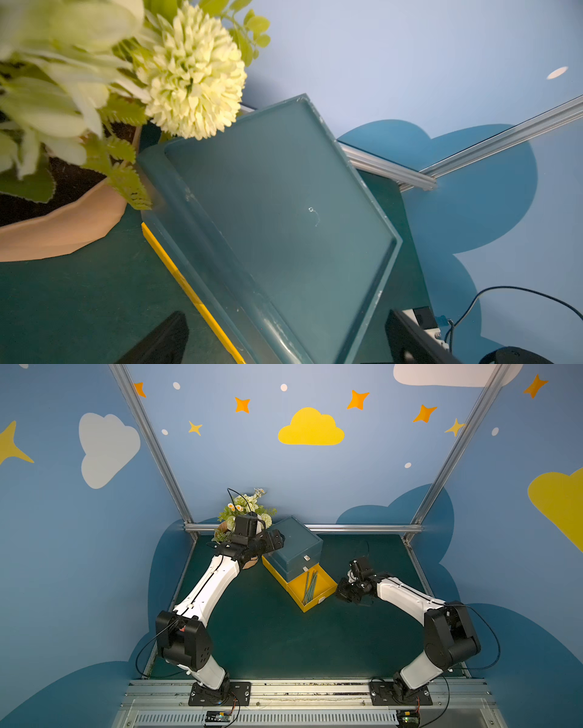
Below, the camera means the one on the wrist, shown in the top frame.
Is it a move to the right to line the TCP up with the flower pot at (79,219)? no
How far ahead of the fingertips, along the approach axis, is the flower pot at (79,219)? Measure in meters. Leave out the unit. 0.068
